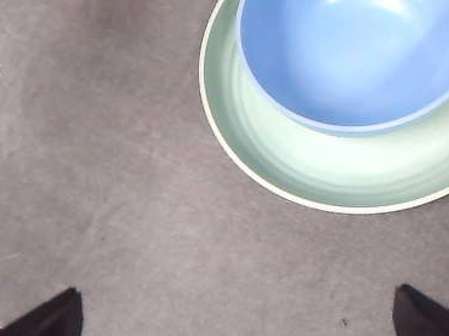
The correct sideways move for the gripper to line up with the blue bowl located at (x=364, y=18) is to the right.
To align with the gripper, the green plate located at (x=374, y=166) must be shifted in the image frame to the left.
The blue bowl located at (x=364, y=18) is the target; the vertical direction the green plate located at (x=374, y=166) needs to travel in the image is up.
